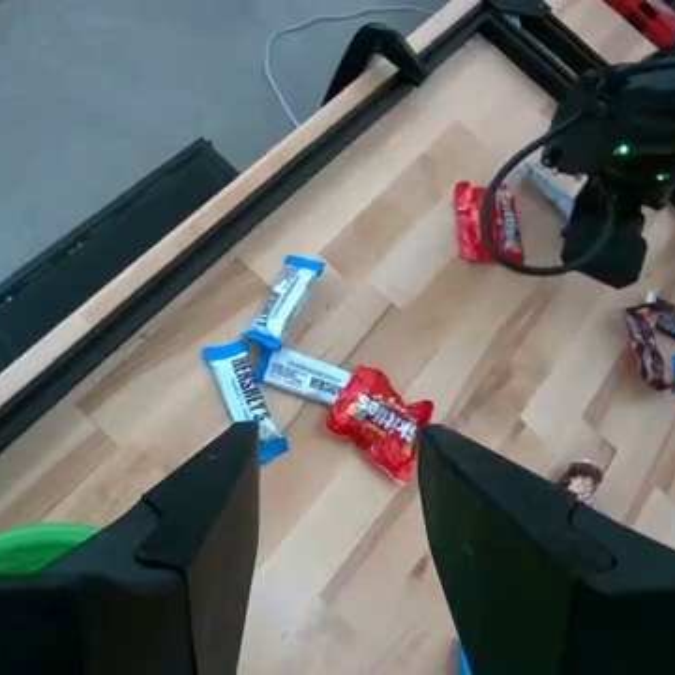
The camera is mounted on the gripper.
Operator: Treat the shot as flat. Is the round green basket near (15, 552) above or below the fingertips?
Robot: below
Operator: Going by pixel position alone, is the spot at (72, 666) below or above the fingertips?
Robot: below
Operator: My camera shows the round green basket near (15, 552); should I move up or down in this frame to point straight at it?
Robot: down
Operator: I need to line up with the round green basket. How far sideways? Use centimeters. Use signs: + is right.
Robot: -13.7
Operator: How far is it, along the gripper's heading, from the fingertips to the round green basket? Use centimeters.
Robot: 13.5
